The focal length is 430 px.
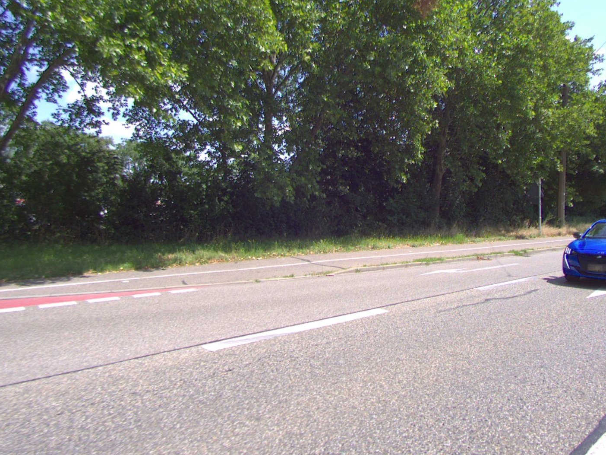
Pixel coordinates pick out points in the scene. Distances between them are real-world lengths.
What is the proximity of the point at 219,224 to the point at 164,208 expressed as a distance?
7.40ft

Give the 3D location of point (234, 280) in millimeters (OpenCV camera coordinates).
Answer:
(-1527, 1135, 9652)

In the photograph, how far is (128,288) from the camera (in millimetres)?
8590

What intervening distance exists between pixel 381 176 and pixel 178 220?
14490mm

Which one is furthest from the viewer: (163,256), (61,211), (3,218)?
(61,211)

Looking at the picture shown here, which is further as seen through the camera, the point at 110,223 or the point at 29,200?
the point at 110,223

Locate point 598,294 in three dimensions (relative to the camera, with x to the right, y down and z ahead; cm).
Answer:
(554, 119, 799)

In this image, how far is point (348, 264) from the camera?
463 inches

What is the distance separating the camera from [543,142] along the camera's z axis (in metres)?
28.2

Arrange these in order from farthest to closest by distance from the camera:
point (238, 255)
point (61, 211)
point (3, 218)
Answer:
point (61, 211) > point (3, 218) > point (238, 255)

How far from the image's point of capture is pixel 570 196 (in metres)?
32.2

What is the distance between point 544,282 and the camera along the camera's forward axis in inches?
369

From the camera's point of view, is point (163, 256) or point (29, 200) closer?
point (163, 256)

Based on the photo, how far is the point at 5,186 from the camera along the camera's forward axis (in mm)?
15217

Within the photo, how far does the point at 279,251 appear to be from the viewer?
13697 millimetres

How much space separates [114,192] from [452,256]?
13395 millimetres

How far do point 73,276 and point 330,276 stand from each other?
5.79 meters

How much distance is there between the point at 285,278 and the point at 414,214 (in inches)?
624

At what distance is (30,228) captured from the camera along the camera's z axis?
16.0 meters

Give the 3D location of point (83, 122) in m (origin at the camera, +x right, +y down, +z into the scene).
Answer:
(-11.03, -5.08, 21.48)

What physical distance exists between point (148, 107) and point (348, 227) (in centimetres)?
1389

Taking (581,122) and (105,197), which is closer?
(105,197)

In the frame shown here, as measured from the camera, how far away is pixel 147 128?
2359 cm
